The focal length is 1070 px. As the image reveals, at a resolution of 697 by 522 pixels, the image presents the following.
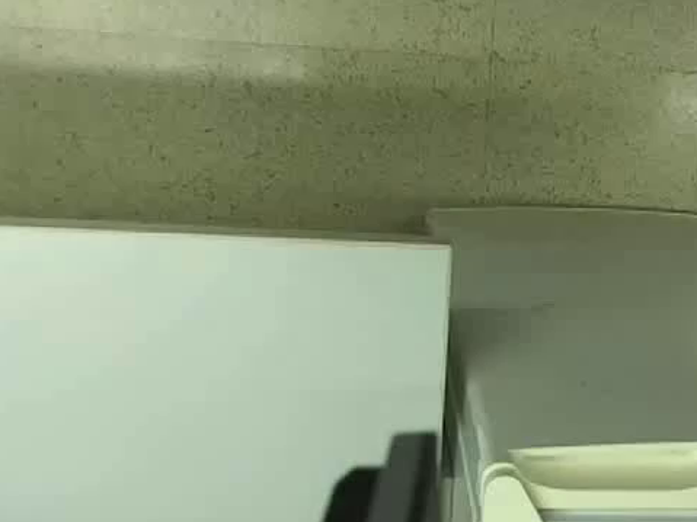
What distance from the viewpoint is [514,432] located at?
73.9cm

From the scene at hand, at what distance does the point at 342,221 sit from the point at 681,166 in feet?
1.67

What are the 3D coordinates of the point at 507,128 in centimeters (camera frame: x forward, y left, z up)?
(154.6, -23.0, 19.1)

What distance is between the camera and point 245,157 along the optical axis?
1.57 m

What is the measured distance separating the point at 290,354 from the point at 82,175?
83.9 cm

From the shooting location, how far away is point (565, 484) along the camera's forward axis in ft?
2.32

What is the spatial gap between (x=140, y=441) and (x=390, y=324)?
216mm

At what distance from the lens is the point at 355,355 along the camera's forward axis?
835 millimetres

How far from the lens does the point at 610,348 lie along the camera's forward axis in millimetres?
922

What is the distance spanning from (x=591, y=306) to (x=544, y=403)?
0.30 metres

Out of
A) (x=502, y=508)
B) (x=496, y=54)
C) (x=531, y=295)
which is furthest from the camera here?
(x=496, y=54)

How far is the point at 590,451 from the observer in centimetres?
70.6

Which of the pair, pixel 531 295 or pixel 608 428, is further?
pixel 531 295

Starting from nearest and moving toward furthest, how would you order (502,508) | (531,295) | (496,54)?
(502,508), (531,295), (496,54)

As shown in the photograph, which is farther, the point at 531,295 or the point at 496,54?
the point at 496,54

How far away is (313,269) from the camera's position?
0.82 metres

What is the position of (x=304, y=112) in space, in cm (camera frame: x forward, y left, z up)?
(155.5, 5.5, 20.6)

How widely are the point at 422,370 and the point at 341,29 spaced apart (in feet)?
2.64

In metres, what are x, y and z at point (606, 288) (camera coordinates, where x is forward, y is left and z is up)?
(1.128, -0.277, -0.028)

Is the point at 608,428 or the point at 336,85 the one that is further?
the point at 336,85

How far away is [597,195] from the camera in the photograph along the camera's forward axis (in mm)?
1563

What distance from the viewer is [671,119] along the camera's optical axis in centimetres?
153.5

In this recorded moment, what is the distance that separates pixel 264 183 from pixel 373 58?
0.24 metres
